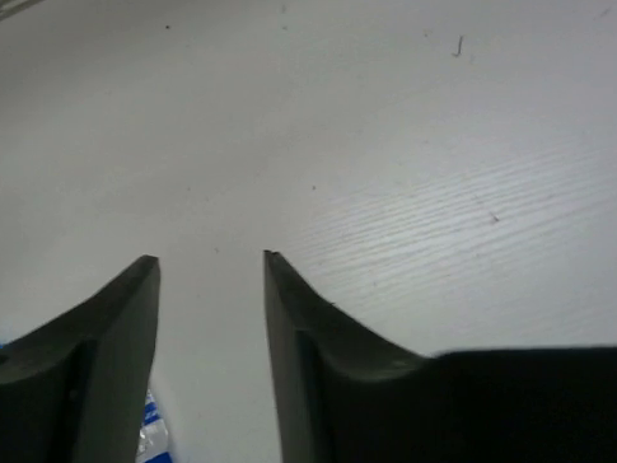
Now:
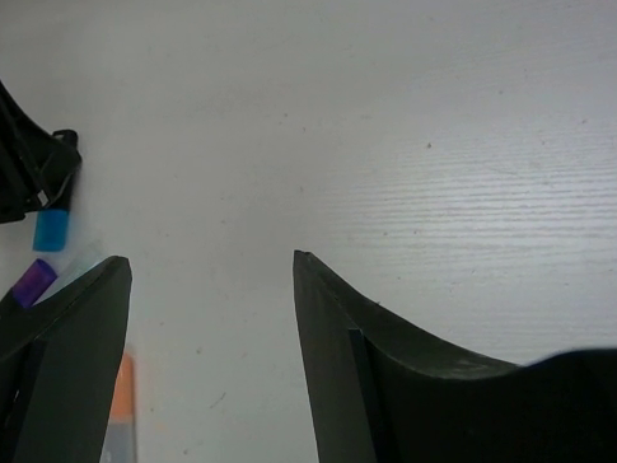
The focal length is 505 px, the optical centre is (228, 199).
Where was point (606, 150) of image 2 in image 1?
[448, 160]
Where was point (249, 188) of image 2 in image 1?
[171, 260]
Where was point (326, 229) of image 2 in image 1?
[246, 280]
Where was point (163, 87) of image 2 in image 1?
[75, 187]
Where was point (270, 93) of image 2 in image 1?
[171, 173]
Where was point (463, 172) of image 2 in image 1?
[346, 203]
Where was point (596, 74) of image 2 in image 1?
[425, 102]
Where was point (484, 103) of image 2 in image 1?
[348, 143]
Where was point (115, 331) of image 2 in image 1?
on the gripper
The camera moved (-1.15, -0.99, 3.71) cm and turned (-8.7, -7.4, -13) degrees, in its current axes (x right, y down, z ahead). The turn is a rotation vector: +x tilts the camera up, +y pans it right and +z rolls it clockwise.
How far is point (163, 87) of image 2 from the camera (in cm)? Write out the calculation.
Same point in image 1: (75, 187)
Lens distortion: small
Corrected for the turn = (75, 187) rotated by (8.7, 7.4, 13) degrees = (156, 85)
Shift in x = 156 − 163 = -7 px, too small to triangulate
Depth by eye ≈ 41.4 cm
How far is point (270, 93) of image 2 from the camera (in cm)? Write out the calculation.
Same point in image 1: (171, 173)
Lens distortion: small
Corrected for the turn = (171, 173) rotated by (8.7, 7.4, 13) degrees = (252, 91)
Shift in x = 252 − 270 = -18 px
Pixels from centre = 252 − 228 = 24 px
Depth = (focal length × move right − pixels from centre × move ahead) ÷ shift = (505 × (-1.15) − 24 × 3.71) ÷ (-18) = (-580.75 − 89.04) ÷ (-18) = -669.79 ÷ (-18) = 37.2 cm
